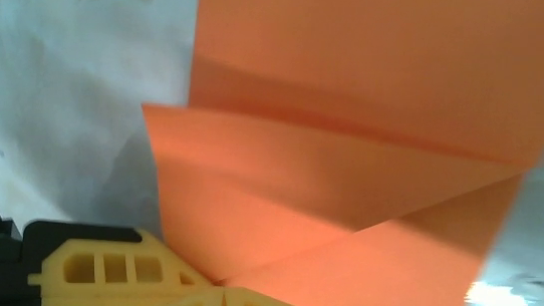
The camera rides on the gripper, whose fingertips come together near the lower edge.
Is the orange paper near (x=341, y=161) less than 20 mm from the gripper's fingertips? -> no
